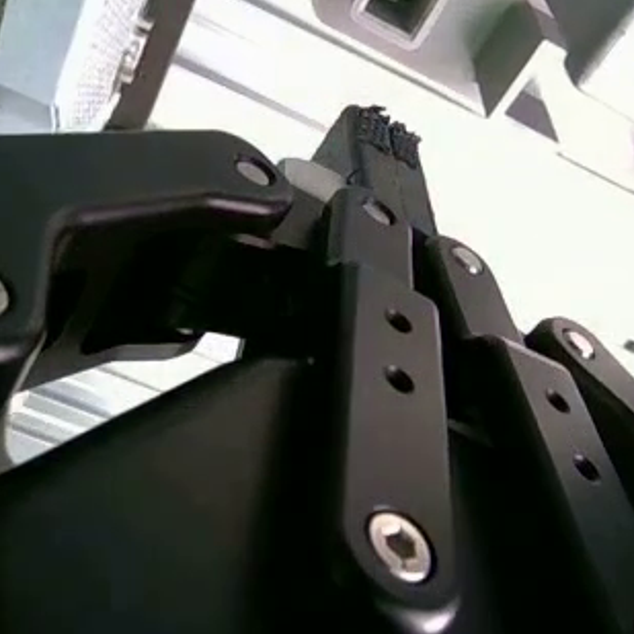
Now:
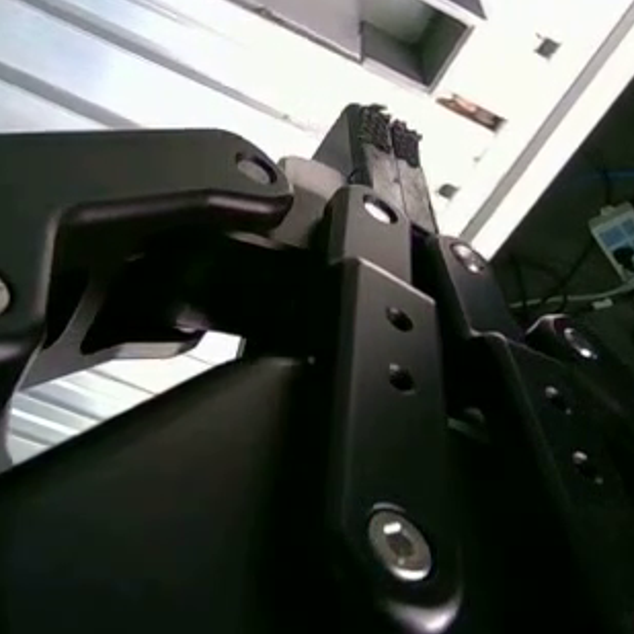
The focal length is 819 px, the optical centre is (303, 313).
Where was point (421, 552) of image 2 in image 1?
on the gripper
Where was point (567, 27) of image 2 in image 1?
out of view
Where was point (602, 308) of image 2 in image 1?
out of view
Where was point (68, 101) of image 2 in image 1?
hidden
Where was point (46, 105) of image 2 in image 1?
hidden
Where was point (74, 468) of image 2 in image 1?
on the gripper
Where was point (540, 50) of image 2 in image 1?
out of view
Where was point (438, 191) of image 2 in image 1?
out of view
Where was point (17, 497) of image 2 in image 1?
on the gripper
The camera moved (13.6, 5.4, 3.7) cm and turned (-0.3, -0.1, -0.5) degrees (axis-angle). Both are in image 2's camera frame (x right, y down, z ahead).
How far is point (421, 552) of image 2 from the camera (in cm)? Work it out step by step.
In image 1: it moves with the camera, so can't triangulate
Depth by eye ≈ 7.2 cm
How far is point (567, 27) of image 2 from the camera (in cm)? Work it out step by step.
In image 1: out of view, so can't triangulate
Depth by eye ≈ 34.1 cm
